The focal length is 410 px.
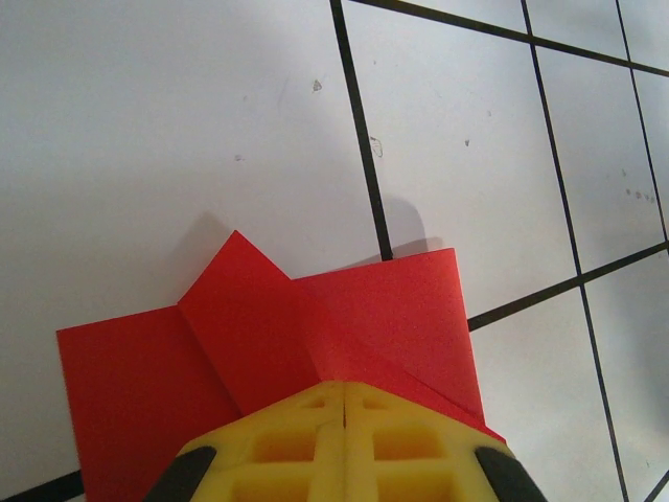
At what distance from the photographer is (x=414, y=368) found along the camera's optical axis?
106mm

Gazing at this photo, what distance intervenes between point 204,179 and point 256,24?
1.63 inches

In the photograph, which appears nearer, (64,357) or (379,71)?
(64,357)

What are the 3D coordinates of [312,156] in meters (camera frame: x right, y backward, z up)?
(-0.005, -0.102, 0.024)

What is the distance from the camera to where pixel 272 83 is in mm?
98

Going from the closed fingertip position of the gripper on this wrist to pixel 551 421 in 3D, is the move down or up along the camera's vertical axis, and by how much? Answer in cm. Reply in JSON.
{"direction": "down", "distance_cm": 2.5}

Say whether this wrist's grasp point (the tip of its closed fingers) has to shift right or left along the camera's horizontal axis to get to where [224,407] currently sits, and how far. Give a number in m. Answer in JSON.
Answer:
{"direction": "left", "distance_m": 0.023}

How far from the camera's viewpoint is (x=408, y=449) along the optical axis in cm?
7.3

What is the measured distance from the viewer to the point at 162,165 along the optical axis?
82 mm

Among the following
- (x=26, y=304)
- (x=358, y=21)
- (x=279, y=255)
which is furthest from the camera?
(x=358, y=21)

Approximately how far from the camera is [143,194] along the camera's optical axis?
79 millimetres

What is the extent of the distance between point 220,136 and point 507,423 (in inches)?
4.73

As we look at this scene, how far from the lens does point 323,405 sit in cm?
7.9

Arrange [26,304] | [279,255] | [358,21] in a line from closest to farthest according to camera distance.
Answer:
[26,304], [279,255], [358,21]

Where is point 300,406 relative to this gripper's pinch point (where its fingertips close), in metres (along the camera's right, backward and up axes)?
(-0.008, 0.015, 0.005)

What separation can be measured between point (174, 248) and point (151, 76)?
0.115 feet

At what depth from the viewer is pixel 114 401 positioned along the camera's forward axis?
72 millimetres

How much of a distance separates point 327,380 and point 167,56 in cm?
7.6

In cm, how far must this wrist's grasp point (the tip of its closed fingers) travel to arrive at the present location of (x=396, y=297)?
3.0

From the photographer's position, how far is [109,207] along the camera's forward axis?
7.6 cm

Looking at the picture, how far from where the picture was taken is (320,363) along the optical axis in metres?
0.090

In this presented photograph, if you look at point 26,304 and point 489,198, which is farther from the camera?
point 489,198

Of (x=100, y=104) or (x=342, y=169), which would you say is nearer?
(x=100, y=104)

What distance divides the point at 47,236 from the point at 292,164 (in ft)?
0.169

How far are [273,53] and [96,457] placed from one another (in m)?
0.092

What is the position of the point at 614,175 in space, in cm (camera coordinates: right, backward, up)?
(13.5, -19.6, 3.7)

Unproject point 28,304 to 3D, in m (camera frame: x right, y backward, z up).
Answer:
(-0.050, -0.067, -0.008)
